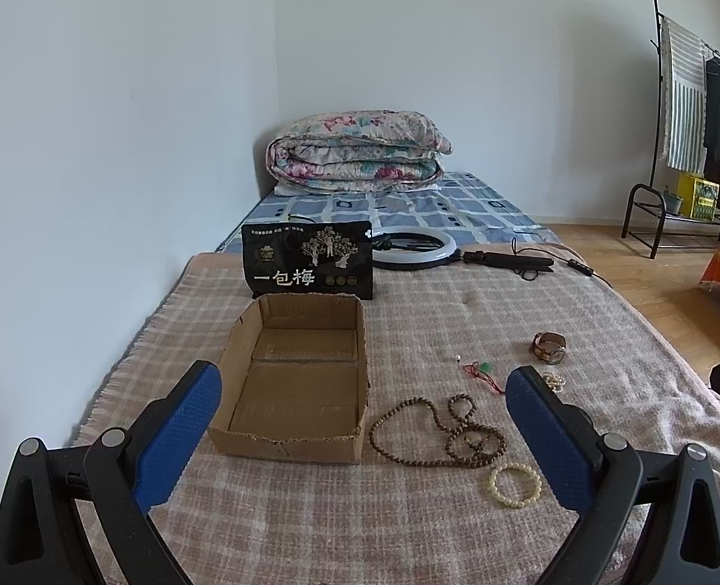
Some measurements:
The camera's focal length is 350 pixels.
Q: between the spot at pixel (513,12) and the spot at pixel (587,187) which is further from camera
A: My answer is the spot at pixel (587,187).
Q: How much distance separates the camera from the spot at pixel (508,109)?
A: About 63.7 in from the camera.
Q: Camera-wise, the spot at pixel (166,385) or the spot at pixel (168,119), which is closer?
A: The spot at pixel (166,385) is in front.
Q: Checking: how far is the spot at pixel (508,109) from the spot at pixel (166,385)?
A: About 78.9 in apart.
